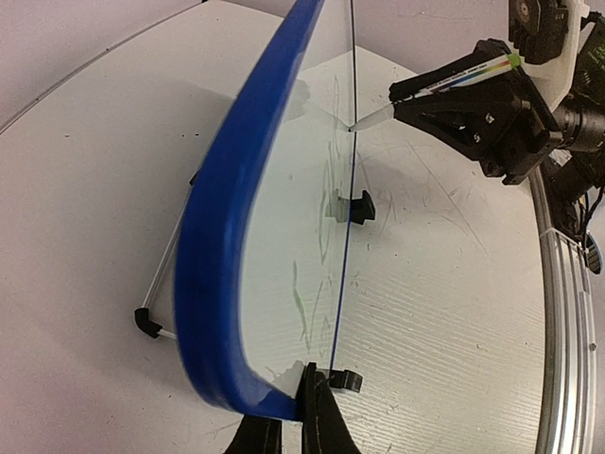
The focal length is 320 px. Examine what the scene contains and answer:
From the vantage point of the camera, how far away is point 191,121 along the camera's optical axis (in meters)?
0.343

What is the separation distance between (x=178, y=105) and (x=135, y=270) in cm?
21.4

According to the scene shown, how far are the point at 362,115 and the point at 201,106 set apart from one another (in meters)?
0.213

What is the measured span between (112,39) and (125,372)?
522 millimetres

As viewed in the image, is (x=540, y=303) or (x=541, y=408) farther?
(x=540, y=303)

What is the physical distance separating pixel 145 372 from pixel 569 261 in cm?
54.2

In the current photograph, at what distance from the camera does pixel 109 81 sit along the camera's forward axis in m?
0.357

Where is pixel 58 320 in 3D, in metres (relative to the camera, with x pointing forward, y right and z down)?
(0.199, -0.186, 0.078)

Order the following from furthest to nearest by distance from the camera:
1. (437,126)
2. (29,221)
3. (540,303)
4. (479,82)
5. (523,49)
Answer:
(540,303) > (29,221) > (437,126) > (479,82) > (523,49)

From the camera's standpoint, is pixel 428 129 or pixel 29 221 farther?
pixel 29 221

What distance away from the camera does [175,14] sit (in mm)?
510

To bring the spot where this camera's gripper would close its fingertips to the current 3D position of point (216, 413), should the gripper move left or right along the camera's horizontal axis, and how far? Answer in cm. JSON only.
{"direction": "left", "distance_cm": 5.5}

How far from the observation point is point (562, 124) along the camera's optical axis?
0.177 meters

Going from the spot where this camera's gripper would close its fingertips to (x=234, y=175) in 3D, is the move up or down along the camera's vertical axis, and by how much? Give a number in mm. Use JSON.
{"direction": "up", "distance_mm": 58}

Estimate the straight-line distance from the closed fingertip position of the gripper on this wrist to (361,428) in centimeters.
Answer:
16.7

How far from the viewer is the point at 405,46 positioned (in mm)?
546

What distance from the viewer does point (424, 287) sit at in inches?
11.50

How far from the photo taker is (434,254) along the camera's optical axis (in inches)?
12.44

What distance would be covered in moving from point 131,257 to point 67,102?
251 millimetres

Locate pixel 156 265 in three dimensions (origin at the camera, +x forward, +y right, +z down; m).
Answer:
(0.246, -0.113, 0.036)

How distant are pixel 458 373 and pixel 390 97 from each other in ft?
0.802

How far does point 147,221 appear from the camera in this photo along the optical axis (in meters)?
0.265

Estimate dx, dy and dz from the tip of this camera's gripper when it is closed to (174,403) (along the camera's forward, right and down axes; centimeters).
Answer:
(9.9, -8.6, 7.8)

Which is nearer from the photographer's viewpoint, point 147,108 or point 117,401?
point 117,401

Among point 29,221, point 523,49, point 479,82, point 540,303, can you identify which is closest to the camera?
point 523,49

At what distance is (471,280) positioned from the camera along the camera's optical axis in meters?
0.309

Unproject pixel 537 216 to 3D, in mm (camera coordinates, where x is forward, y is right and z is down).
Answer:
(409, 383, -8)
